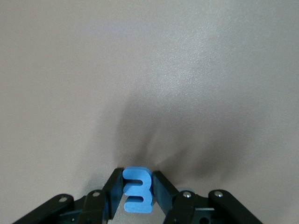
Tell the distance of the fingers tips to the blue foam letter at (x=137, y=191). 2.0cm
